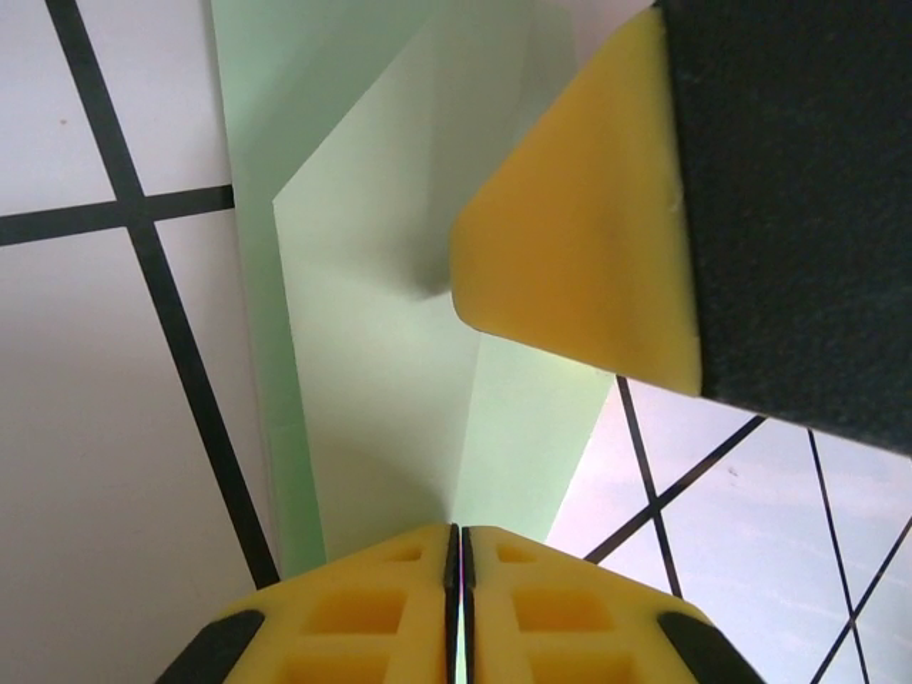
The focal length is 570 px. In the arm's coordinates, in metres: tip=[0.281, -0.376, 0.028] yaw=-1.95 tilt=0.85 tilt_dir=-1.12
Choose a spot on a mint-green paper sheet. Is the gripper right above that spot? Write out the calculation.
Mint-green paper sheet: at (372, 113)
Going straight down, the gripper lands at: (401, 531)
Offset right in the picture: about -0.018 m
Offset up in the picture: about 0.072 m
Picture right, in the arm's axes = (cos(yaw), sin(yaw)) = (cos(-1.95), sin(-1.95)) = (-0.370, -0.929)
Picture up, in the arm's axes = (-sin(yaw), cos(yaw)) = (0.929, -0.370)
Move = offset right * picture right + offset up * picture up = -0.018 * (-0.370, -0.929) + 0.072 * (0.929, -0.370) = (0.074, -0.010) m
Goal = tip + move = (0.281, -0.376) + (0.074, -0.010) = (0.355, -0.386) m
Length of the move = sqrt(0.074^2 + (-0.010)^2) = 0.075 m
Lined up (within 0.02 m)? 0.075 >= 0.02, so no
